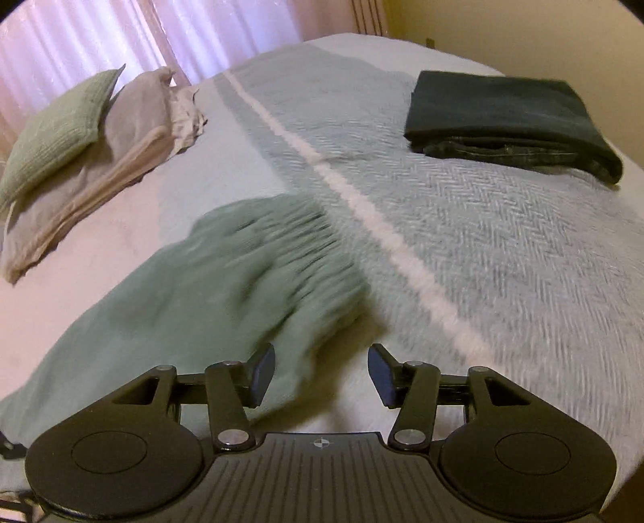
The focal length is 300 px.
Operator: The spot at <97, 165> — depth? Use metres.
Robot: 0.478 m
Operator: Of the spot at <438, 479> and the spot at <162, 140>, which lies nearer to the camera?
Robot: the spot at <438, 479>
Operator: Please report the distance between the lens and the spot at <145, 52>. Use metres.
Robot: 1.039 m
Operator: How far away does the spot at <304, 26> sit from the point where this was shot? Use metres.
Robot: 1.274 m
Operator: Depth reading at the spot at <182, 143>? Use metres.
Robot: 0.525 m
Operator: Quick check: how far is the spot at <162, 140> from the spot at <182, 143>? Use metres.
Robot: 0.046 m
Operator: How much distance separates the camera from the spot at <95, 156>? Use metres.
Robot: 0.475 m
